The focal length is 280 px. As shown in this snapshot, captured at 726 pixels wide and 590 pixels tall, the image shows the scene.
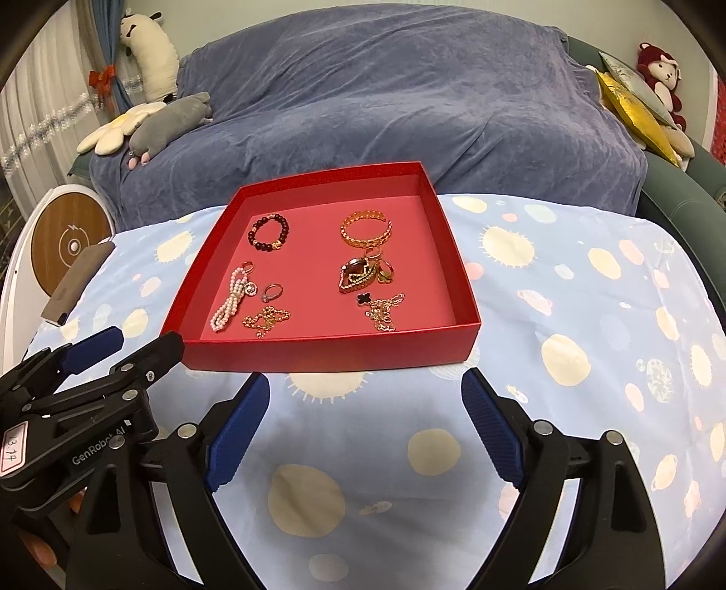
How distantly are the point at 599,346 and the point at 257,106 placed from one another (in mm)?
1308

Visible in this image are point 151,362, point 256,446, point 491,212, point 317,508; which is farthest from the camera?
point 491,212

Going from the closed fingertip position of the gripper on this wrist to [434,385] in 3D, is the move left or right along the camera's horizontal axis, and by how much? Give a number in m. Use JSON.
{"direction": "right", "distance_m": 0.050}

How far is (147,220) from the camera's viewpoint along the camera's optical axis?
0.86 meters

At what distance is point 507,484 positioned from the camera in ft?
0.44

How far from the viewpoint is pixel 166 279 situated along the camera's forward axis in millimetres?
299

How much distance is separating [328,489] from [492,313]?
188 millimetres

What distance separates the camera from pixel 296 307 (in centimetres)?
25.0

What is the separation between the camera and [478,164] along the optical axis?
2.214ft

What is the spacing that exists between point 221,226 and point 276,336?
6.15 inches

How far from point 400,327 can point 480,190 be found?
25.95 inches

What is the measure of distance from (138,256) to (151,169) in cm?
73.6

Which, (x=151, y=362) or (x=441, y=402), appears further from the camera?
(x=441, y=402)

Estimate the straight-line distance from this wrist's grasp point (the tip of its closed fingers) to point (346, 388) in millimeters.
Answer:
74

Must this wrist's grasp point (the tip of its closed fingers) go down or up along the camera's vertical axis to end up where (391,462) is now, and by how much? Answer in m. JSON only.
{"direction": "down", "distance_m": 0.073}

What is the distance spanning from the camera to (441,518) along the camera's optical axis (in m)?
0.13

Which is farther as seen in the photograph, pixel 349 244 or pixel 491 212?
pixel 491 212

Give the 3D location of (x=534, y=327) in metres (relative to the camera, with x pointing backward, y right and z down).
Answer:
(-0.205, 0.146, 0.028)

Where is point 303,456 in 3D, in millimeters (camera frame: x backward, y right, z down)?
(-164, -41, 110)

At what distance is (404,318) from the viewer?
0.23 meters

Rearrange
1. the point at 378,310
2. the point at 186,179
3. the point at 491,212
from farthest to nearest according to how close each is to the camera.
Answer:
the point at 186,179, the point at 491,212, the point at 378,310

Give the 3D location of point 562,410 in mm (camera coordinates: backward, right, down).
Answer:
(-158, 150, 88)

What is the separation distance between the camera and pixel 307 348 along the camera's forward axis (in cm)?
17.5

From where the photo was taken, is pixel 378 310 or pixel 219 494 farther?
pixel 378 310

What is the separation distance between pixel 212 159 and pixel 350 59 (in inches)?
26.03

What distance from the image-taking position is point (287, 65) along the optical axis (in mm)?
847

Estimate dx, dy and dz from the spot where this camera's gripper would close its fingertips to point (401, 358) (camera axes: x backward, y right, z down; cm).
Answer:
(-5.7, 2.5, 0.7)
